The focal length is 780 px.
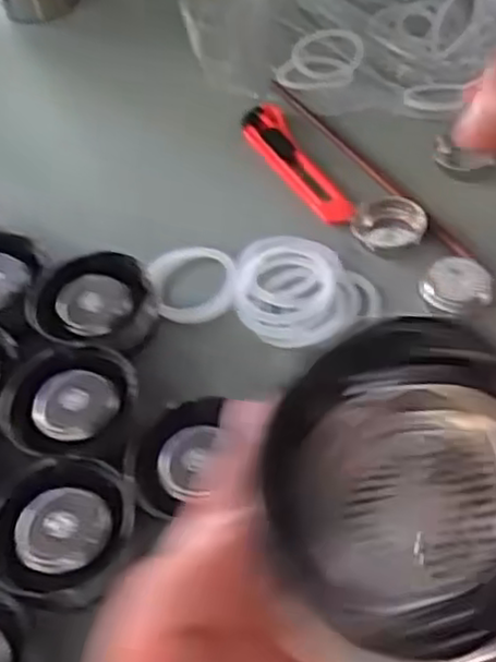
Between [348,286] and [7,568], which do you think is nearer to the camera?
[7,568]

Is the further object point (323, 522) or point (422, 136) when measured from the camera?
point (422, 136)

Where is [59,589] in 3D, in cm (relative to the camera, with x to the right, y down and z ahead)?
(-8.3, 11.6, 36.9)

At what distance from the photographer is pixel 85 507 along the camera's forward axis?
0.39 m

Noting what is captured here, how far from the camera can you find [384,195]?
1.637 feet

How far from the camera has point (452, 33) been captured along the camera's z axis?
595 millimetres

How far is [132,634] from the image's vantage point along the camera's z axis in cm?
14.1

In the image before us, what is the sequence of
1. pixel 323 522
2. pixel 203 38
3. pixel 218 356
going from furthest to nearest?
pixel 203 38, pixel 218 356, pixel 323 522

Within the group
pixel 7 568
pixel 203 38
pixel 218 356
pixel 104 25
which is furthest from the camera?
pixel 104 25

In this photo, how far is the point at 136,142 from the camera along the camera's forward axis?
73.8cm

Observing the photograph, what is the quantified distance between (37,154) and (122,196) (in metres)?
0.08

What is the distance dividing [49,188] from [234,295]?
0.36m

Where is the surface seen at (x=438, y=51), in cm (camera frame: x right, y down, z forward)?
(15.0, -21.9, 59.0)

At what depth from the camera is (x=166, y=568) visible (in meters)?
0.15

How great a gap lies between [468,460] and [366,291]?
1.087ft

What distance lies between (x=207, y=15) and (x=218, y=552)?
1.778 feet

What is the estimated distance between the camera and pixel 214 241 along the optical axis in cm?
77.8

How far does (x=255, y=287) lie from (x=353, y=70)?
234mm

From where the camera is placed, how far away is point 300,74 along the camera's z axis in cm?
60.5

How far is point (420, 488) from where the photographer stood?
148 millimetres

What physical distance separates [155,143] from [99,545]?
44.8 centimetres

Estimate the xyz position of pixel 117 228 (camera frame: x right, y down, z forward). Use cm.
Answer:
(-12.3, -10.0, 77.9)

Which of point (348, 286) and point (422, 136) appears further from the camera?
point (422, 136)
